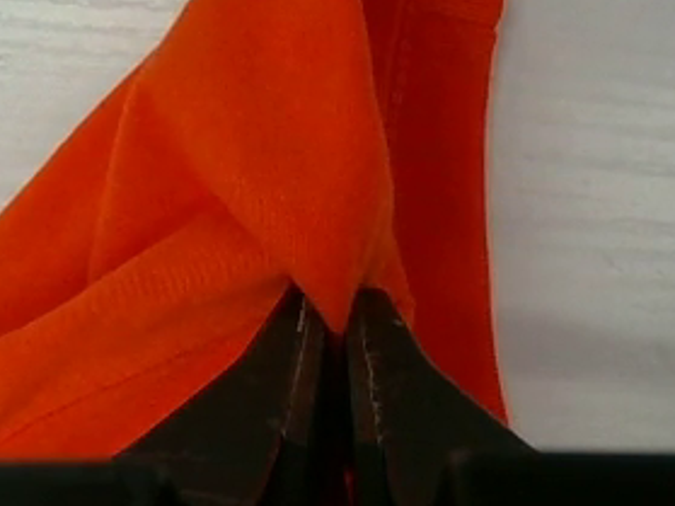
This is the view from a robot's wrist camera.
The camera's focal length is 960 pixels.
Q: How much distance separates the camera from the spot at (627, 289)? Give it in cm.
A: 17.6
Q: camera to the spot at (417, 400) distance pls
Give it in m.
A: 0.096
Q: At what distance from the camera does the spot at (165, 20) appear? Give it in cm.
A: 18.0
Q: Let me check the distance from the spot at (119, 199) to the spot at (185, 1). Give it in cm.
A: 4.0
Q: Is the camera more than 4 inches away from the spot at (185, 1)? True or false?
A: True.
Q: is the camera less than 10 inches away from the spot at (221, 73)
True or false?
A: True.
